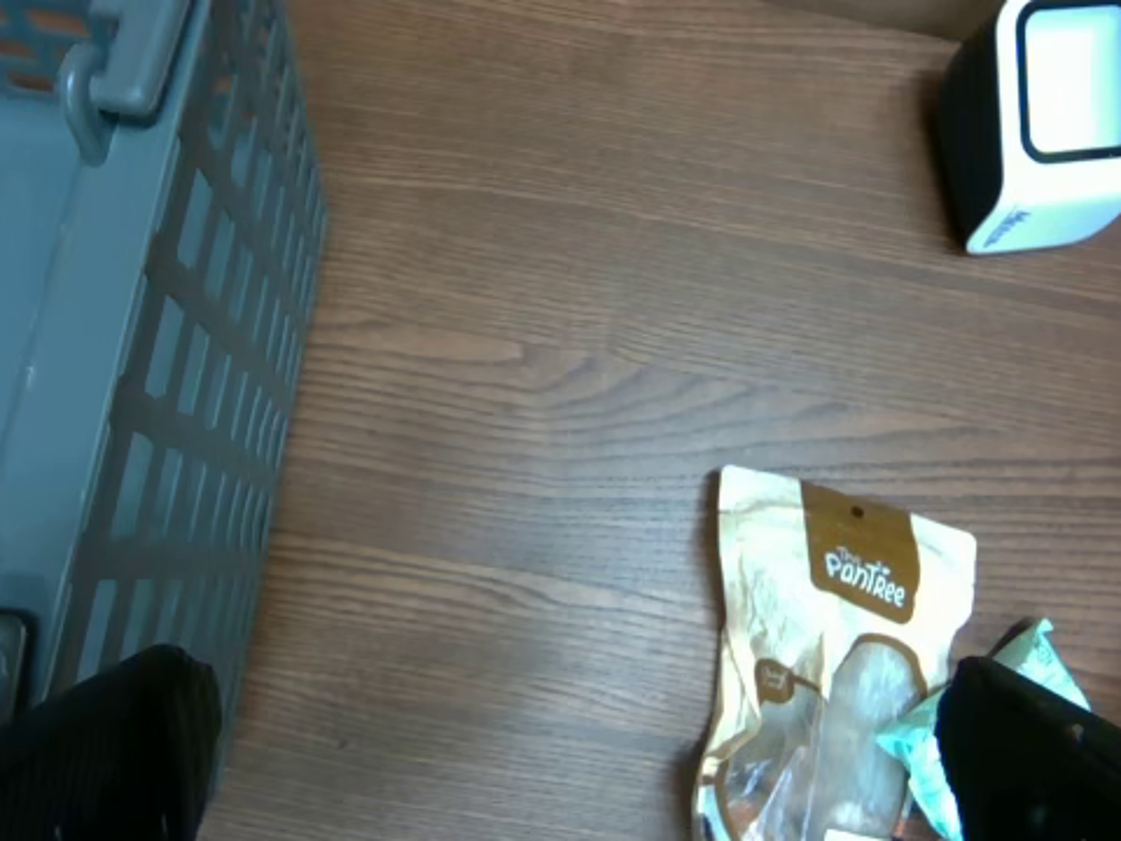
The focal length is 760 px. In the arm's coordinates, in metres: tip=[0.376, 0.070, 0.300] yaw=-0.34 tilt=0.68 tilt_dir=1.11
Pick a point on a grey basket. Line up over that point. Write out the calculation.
Grey basket: at (96, 466)
Going straight down, the gripper lands at: (507, 616)
Offset right in the image ~ -0.088 m
Offset up in the image ~ 0.036 m
Image right, in the arm's axes = (cos(yaw), sin(yaw)) = (cos(-0.34), sin(-0.34)) = (0.943, -0.333)
Image up, in the arm's axes = (-sin(yaw), cos(yaw)) = (0.333, 0.943)
Move = offset right * image right + offset up * image up = -0.088 * (0.943, -0.333) + 0.036 * (0.333, 0.943) = (-0.071, 0.063) m
Goal = tip + move = (0.376, 0.070) + (-0.071, 0.063) = (0.305, 0.133) m
Distance to move = sqrt((-0.071)**2 + 0.063**2) = 0.095 m
Lined up already (within 0.02 m)? 0.095 >= 0.02, so no
